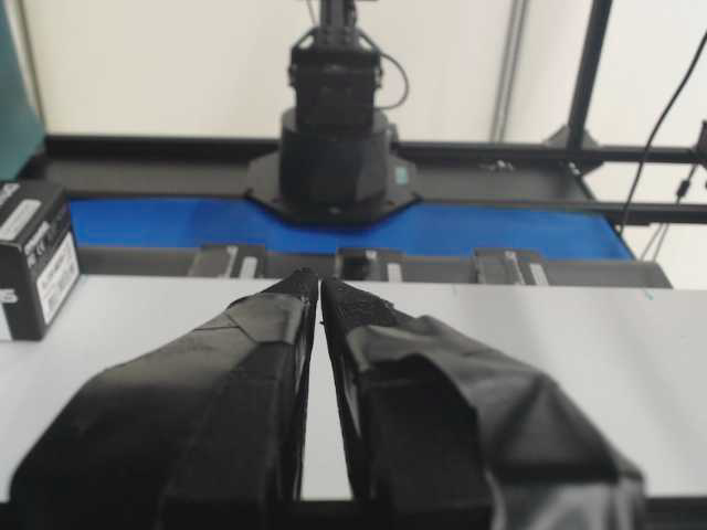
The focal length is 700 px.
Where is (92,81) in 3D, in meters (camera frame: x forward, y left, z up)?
(1.492, 0.528, 0.381)

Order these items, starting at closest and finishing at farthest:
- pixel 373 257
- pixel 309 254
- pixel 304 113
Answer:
1. pixel 373 257
2. pixel 309 254
3. pixel 304 113

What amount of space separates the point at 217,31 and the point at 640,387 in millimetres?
1304

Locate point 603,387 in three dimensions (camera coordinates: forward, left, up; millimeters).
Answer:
(324, -121, -59)

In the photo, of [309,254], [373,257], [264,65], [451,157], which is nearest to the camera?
[373,257]

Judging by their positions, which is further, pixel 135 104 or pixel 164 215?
pixel 135 104

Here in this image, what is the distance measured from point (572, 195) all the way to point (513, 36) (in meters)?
0.744

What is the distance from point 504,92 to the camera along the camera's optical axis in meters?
1.522

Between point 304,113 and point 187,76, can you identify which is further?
point 187,76

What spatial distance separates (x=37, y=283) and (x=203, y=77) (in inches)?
49.10

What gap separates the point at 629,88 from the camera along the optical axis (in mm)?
1547

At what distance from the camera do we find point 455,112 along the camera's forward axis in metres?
1.546

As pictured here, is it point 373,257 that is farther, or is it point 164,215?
point 164,215

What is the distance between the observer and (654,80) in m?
1.538

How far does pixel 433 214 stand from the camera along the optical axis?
778mm

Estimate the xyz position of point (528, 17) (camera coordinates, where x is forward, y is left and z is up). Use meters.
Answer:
(1.453, -0.390, 0.504)

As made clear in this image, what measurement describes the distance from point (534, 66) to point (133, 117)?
0.874 m

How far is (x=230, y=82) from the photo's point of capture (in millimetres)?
1502

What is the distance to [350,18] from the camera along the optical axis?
711 mm

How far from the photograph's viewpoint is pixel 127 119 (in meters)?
1.534

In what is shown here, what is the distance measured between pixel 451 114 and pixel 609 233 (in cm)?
84.1

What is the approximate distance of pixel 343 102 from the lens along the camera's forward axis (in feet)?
2.416

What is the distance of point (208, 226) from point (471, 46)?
0.947 m
